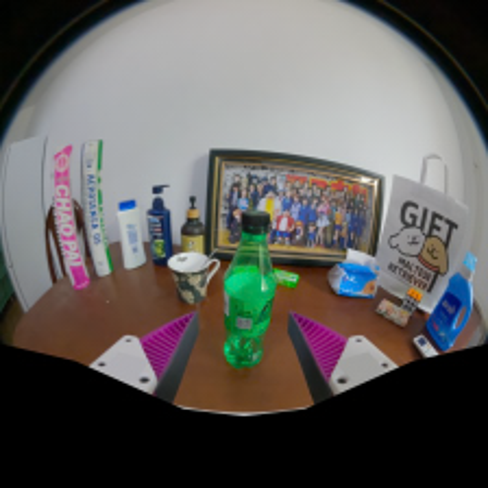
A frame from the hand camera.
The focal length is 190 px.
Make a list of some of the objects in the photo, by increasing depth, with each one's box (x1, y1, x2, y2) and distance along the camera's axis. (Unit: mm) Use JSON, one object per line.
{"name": "green plastic bottle", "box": [224, 211, 277, 368], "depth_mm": 201}
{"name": "camouflage mug", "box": [168, 253, 220, 305], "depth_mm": 374}
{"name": "blue tissue pack", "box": [329, 259, 379, 298], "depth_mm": 450}
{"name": "small green packet", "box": [274, 268, 298, 288], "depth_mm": 505}
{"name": "dark blue pump bottle", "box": [146, 185, 172, 266], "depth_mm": 510}
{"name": "brown pump bottle", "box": [181, 196, 205, 253], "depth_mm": 519}
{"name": "framed group photo", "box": [207, 148, 383, 266], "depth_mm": 577}

